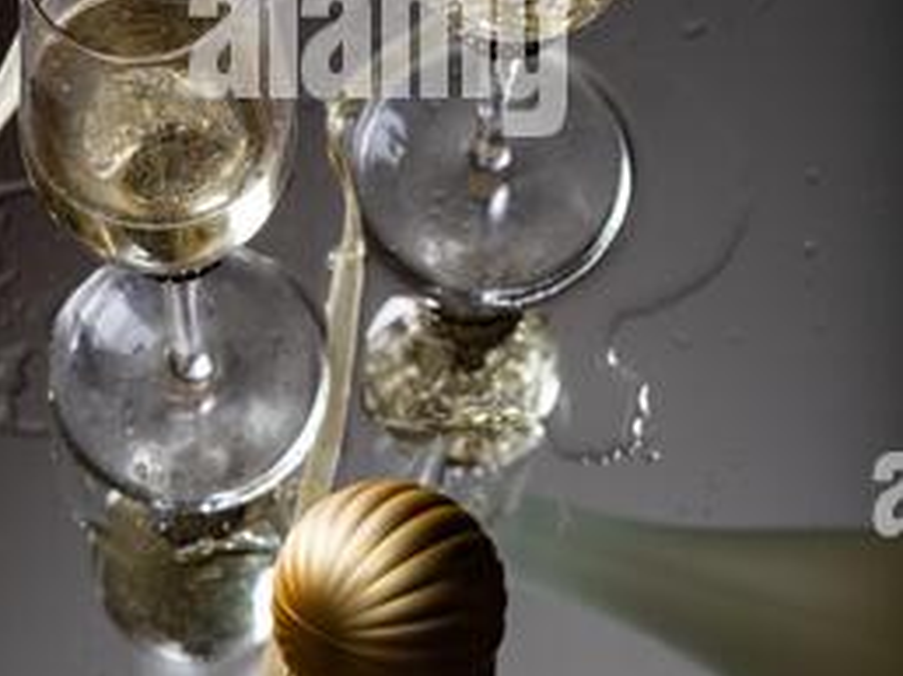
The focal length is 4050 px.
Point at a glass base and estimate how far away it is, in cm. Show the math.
Position in the image: (498, 208)
Edges: (362, 197), (628, 197)
Span in the image = 628 - 362 = 266 px
Real span ~ 6.8 cm
Distance = focal length * real span / span in the image = 4050 * 6.8 / 266 = 103.5 cm
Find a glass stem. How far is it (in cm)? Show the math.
Position in the image: (495, 117)
Edges: (488, 173), (502, 57)
Span in the image = sqrt((502 - 488)**2 + (173 - 57)**2) = 117 px
Real span ~ 3.0 cm
Distance = focal length * real span / span in the image = 4050 * 3.0 / 117 = 103.8 cm
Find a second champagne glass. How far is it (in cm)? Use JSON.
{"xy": [159, 180], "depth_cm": 92.1}
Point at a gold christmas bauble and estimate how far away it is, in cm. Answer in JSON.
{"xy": [386, 600], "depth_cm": 92.9}
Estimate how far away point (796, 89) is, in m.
1.06
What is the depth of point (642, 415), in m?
1.01
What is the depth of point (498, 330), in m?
1.02
